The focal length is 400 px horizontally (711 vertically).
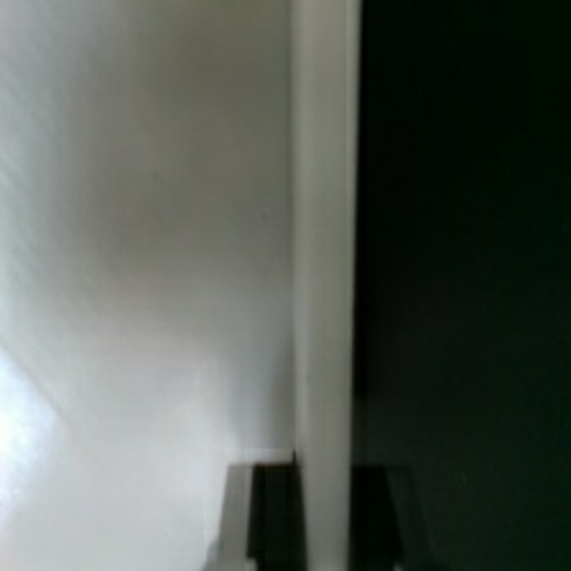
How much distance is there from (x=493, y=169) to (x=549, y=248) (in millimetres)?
25

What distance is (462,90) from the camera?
11.6 centimetres

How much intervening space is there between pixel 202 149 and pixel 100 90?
2.7 cm

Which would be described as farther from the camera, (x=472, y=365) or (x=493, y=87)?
(x=472, y=365)

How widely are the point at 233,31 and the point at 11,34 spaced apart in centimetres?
5.5

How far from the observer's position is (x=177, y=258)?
4.91 inches

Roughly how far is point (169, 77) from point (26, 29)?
0.04 metres

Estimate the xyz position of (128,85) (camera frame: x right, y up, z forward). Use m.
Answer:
(-0.042, 0.029, 0.106)

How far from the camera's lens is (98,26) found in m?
0.10

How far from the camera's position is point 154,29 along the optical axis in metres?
0.10

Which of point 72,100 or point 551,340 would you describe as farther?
point 551,340

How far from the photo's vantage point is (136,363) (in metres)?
0.13

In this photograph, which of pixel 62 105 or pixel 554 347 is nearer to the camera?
pixel 62 105

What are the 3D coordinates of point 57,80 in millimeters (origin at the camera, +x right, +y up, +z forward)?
(-60, 29, 104)

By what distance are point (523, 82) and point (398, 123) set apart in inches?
1.43

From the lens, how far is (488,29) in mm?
113

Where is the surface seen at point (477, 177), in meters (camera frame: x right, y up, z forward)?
(0.056, 0.017, 0.121)

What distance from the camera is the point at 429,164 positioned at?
12.0 cm

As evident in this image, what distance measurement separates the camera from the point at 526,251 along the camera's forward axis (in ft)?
0.41

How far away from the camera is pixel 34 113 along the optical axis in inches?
4.14

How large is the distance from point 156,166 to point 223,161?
0.02 m
